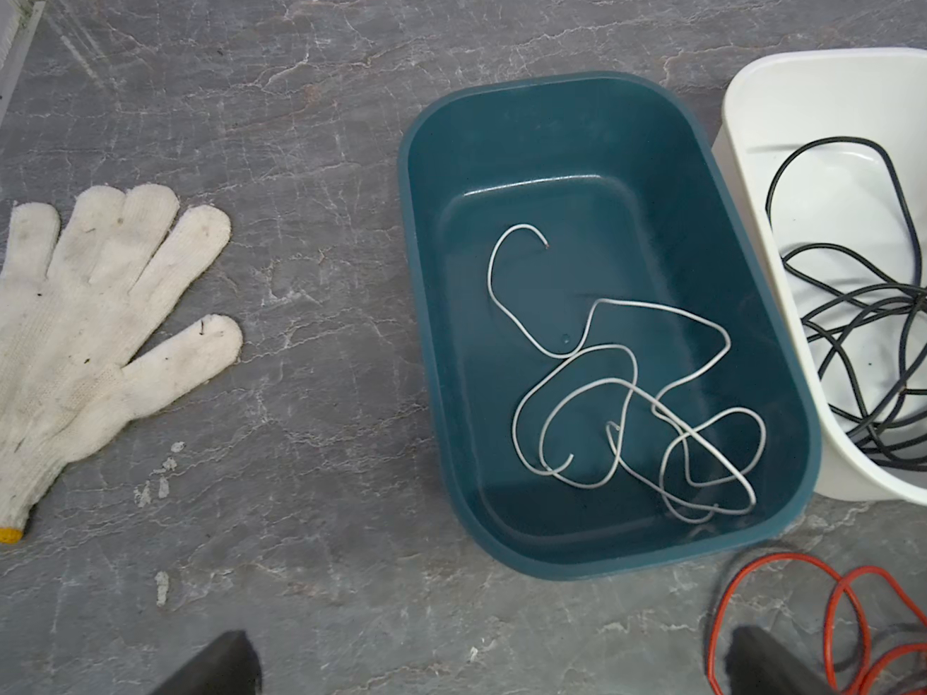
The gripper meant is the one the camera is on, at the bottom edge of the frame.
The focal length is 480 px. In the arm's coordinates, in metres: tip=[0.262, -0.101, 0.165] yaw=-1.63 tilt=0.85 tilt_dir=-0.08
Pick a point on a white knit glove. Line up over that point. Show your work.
White knit glove: at (51, 383)
Going straight down, the gripper lands at: (468, 624)
Offset right in the image ≈ -0.233 m
Offset up in the image ≈ 0.115 m
Image right, in the arm's axes = (cos(yaw), sin(yaw)) = (cos(-1.63), sin(-1.63)) = (-0.059, -0.998)
Image up, in the arm's axes = (-sin(yaw), cos(yaw)) = (0.998, -0.059)
Move = offset right × image right + offset up × image up = -0.233 × (-0.059, -0.998) + 0.115 × (0.998, -0.059) = (0.129, 0.226) m
Goal = tip + move = (0.262, -0.101) + (0.129, 0.226) = (0.391, 0.125) m
Distance to move = √(0.129² + 0.226²) = 0.260 m
Lined up before the move (within 0.02 m)? 0.260 ≥ 0.02, so no
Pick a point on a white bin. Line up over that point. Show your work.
White bin: at (899, 97)
Going straight down, the gripper lands at: (468, 624)
Offset right in the image ≈ 0.261 m
Offset up in the image ≈ 0.276 m
Image right, in the arm's axes = (cos(yaw), sin(yaw)) = (cos(-1.63), sin(-1.63)) = (-0.059, -0.998)
Image up, in the arm's axes = (-sin(yaw), cos(yaw)) = (0.998, -0.059)
Move = offset right × image right + offset up × image up = 0.261 × (-0.059, -0.998) + 0.276 × (0.998, -0.059) = (0.260, -0.277) m
Goal = tip + move = (0.262, -0.101) + (0.260, -0.277) = (0.522, -0.378) m
Distance to move = √(0.260² + (-0.277)²) = 0.380 m
Lined up before the move (within 0.02 m)? 0.380 ≥ 0.02, so no
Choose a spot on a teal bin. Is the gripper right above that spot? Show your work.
Teal bin: at (583, 156)
Going straight down, the gripper lands at: (468, 624)
Offset right in the image ≈ 0.071 m
Offset up in the image ≈ 0.257 m
Image right, in the arm's axes = (cos(yaw), sin(yaw)) = (cos(-1.63), sin(-1.63)) = (-0.059, -0.998)
Image up, in the arm's axes = (-sin(yaw), cos(yaw)) = (0.998, -0.059)
Move = offset right × image right + offset up × image up = 0.071 × (-0.059, -0.998) + 0.257 × (0.998, -0.059) = (0.252, -0.086) m
Goal = tip + move = (0.262, -0.101) + (0.252, -0.086) = (0.514, -0.187) m
Distance to move = √(0.252² + (-0.086)²) = 0.266 m
Lined up (within 0.02 m)? 0.266 ≥ 0.02, so no
